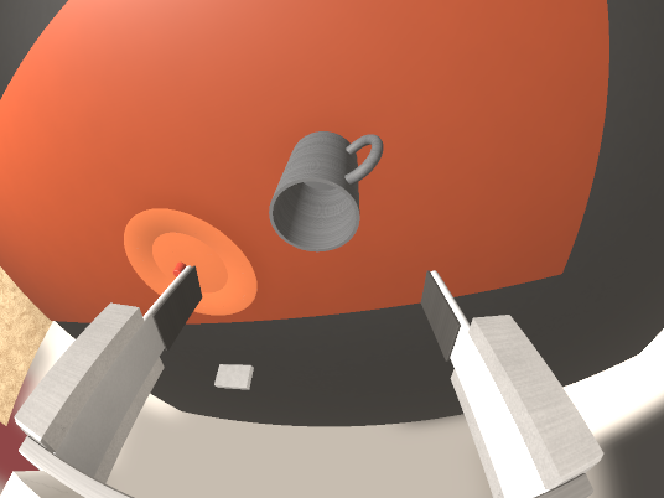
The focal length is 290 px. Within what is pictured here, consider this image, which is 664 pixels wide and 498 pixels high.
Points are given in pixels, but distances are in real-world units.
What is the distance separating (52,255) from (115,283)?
0.23 metres

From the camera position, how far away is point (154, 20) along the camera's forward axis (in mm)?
189

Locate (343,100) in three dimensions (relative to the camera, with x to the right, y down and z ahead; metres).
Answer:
(0.011, -0.147, 0.258)

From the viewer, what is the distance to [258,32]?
21.1cm

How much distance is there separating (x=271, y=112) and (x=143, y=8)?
0.659ft

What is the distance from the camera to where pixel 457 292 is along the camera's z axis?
44.7cm

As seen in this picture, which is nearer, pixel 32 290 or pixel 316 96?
pixel 316 96

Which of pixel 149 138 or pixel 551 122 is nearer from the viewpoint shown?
pixel 551 122

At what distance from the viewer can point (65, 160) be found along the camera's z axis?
0.30m

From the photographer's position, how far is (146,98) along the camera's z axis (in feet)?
0.82

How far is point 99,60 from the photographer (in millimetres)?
208

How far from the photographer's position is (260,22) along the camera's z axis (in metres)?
0.20

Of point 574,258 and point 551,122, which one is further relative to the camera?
point 574,258

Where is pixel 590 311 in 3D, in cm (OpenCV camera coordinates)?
(220.1, 55.0, 169.1)

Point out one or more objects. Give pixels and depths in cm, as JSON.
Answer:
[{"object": "mug", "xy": [320, 203], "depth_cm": 30.5}, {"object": "plate", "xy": [191, 245], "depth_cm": 40.1}]

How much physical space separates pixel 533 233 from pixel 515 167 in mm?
125

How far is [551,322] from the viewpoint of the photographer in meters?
1.78

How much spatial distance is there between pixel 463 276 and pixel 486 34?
346 millimetres
